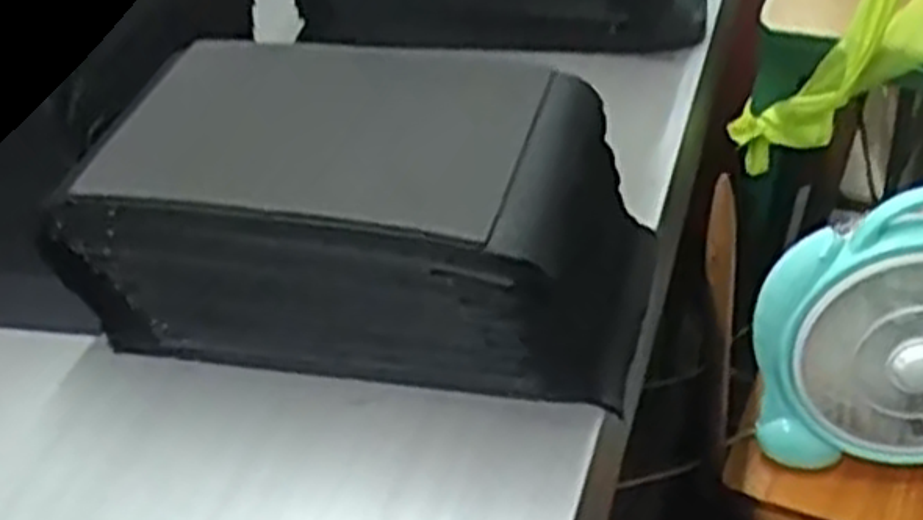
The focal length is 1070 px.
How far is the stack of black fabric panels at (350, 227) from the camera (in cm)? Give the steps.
Edges: (50, 204), (652, 278)
True size ≈ 34.0 cm
Apparent size = sqrt((652 - 50)^2 + (278 - 204)^2) = 607 px
Distance = focal length * true size / apparent size = 1070 * 34.0 / 607 = 59.9 cm
